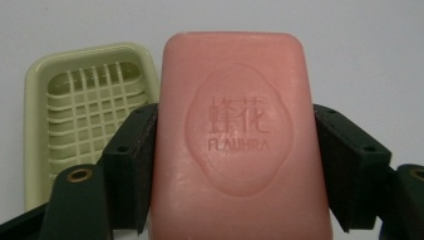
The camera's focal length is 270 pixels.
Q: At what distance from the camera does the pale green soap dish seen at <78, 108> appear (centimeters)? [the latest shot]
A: 18.6 cm
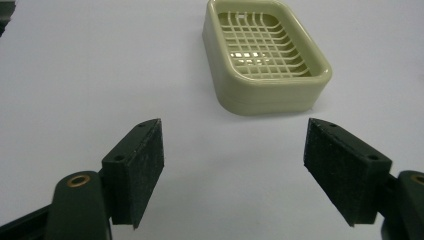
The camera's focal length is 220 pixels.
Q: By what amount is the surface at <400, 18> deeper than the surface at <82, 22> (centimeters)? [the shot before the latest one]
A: 5.3 cm
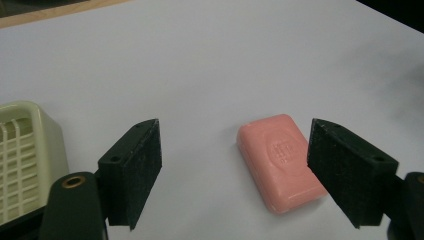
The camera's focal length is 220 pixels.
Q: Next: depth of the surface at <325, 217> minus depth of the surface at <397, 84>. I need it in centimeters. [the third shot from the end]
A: -17.7 cm
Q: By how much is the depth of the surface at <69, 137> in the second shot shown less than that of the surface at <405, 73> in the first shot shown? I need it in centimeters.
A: 11.1 cm
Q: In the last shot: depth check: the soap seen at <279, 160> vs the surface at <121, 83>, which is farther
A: the surface at <121, 83>
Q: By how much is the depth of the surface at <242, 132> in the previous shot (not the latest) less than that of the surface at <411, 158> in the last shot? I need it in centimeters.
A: 5.6 cm
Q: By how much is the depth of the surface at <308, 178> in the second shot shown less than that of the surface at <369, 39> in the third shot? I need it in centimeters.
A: 19.6 cm
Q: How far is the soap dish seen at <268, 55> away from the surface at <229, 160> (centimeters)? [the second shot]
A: 10.6 cm
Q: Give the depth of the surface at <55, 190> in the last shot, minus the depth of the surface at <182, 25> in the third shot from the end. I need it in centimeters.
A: -19.2 cm
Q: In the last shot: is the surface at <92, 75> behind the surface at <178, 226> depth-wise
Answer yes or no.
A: yes
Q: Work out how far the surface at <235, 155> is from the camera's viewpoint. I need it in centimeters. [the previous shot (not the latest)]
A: 15.0 cm
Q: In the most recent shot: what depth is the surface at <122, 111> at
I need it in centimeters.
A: 22.3 cm
